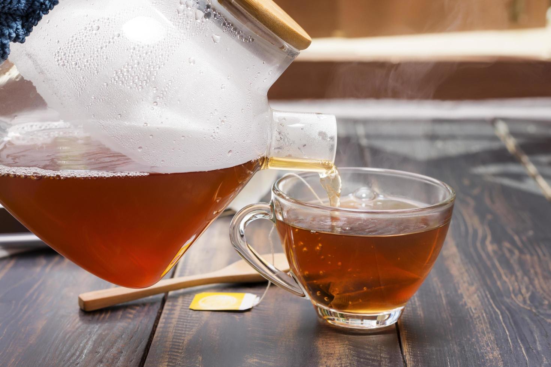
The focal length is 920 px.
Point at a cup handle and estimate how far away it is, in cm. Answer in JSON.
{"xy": [253, 254], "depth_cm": 49.3}
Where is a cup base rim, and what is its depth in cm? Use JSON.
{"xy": [359, 318], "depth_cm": 48.2}
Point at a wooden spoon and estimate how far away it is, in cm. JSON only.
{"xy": [179, 284], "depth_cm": 53.0}
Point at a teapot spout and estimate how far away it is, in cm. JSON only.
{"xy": [302, 141], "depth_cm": 46.8}
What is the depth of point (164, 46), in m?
0.43
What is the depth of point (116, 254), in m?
0.46
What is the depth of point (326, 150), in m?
0.47
